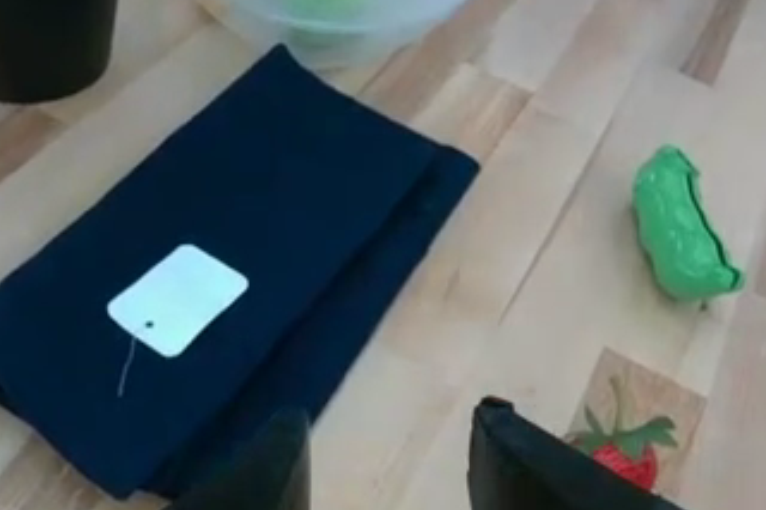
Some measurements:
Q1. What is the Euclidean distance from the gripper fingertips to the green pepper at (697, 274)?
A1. 26.9 centimetres.

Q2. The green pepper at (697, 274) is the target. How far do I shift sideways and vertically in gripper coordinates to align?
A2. 15.3 centimetres right; 4.4 centimetres down.

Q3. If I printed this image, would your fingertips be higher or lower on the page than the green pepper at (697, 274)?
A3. Lower.

